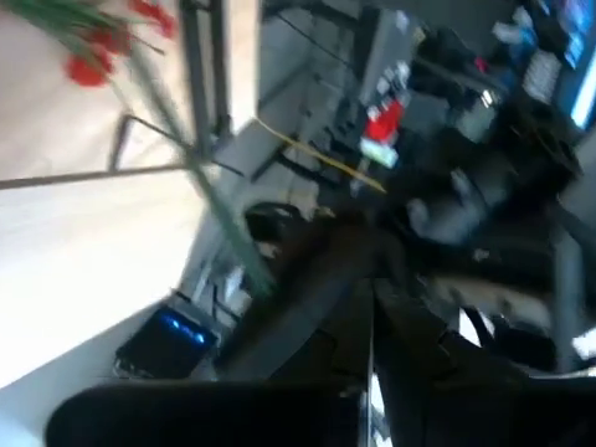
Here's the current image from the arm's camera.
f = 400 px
Please report the distance between the lens and the spot at pixel (417, 106). Say it as you would aloud. Three hundred forty-two centimetres.
The spot at pixel (15, 176): less than 30 centimetres from camera? (Y/N) N.
Distance of the spot at pixel (271, 65) from the lens? Say it as you would aloud. Two hundred sixty-two centimetres.
